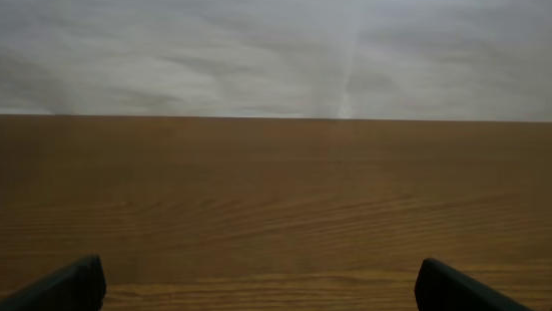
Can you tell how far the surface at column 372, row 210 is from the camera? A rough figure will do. Approximately 41 centimetres.
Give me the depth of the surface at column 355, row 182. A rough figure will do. About 47 centimetres.
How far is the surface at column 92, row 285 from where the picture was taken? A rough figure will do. The camera is 9 centimetres from the surface at column 92, row 285.
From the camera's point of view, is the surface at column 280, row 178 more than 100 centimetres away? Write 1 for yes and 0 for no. 0
